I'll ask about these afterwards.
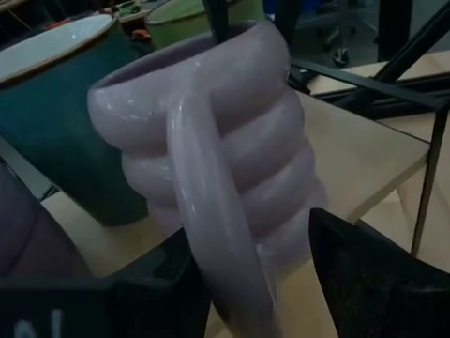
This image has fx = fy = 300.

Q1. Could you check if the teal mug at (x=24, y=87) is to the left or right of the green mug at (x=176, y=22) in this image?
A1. left

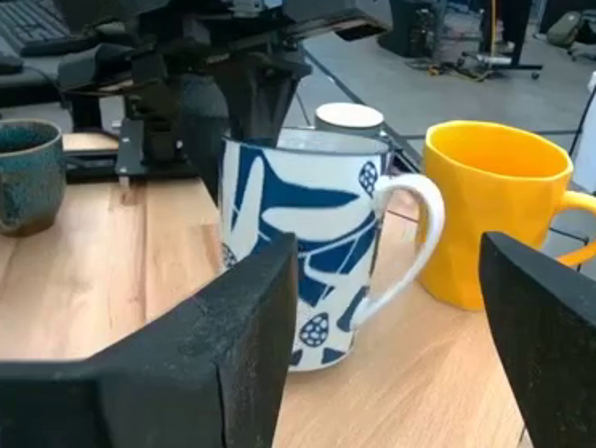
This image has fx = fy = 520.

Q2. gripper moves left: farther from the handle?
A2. yes

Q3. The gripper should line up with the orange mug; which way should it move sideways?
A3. right

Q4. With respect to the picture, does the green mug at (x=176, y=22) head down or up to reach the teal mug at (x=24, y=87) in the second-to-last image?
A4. down

